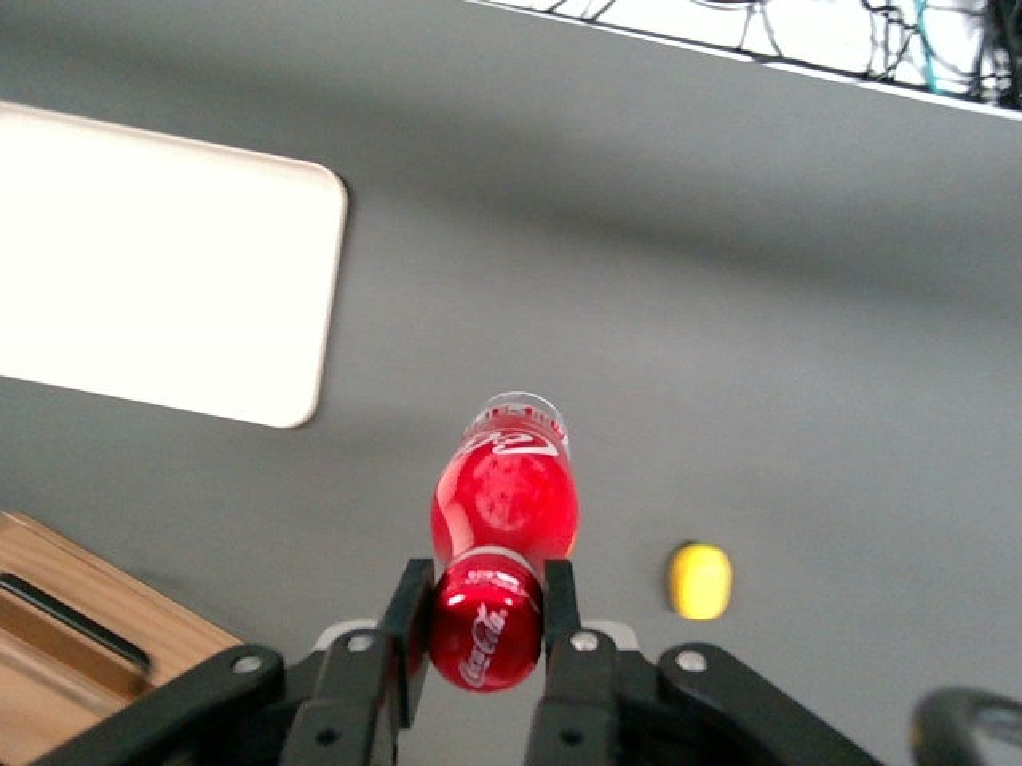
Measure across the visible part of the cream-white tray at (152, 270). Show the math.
Actual span ≈ 26.8 cm
Opposite edges: (131, 399), (180, 138)
Apparent span = √((180 - 131)² + (399 - 138)²) = 266 px
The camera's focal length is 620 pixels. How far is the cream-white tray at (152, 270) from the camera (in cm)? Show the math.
Depth = focal length × actual span / apparent span = 620 × 26.8 / 266 = 62.5 cm
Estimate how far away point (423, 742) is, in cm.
68.0
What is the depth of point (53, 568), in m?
0.602
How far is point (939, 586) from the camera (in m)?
0.663
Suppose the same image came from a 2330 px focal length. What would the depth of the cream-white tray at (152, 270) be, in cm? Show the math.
Depth = focal length × actual span / apparent span = 2330 × 26.8 / 266 = 234.8 cm
